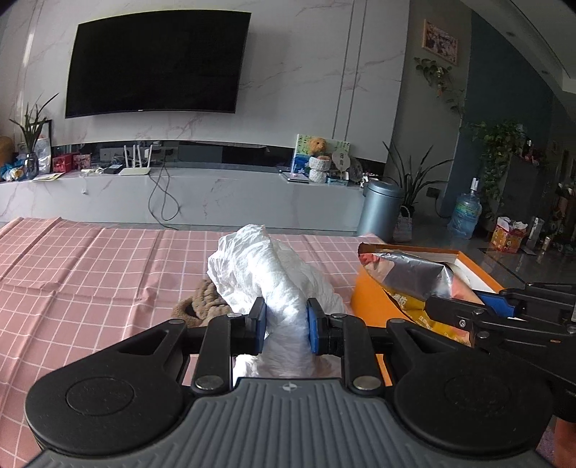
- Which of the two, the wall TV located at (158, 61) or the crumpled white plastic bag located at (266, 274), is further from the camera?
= wall TV
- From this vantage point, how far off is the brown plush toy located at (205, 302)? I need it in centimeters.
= 33.2
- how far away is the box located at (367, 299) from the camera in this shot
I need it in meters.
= 0.384
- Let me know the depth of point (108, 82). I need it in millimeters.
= 1174
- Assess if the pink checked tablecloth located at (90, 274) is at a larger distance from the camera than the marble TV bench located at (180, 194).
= No.
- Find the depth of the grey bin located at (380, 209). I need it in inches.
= 62.8
